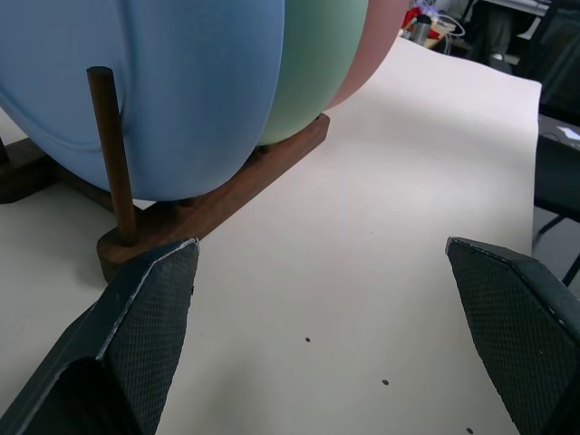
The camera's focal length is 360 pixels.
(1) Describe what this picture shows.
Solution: A robot gripper's two black fingers are open over a white table, beside a dark wooden rack holding blue, green and pink plates upright.
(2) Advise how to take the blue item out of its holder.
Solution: Grip it gently by its rim and lift it straight up, clear of the wooden pegs.
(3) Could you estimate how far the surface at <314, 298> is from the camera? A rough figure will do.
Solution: 180 mm
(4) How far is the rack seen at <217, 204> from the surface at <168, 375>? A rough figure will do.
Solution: 130 mm
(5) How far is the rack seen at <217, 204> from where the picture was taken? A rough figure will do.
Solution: 198 mm
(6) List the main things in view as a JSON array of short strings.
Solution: ["blue plate", "green plate", "pink plate", "dark wooden rack", "white table", "two black gripper fingers"]
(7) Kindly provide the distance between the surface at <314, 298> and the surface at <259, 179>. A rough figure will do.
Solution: 88 mm
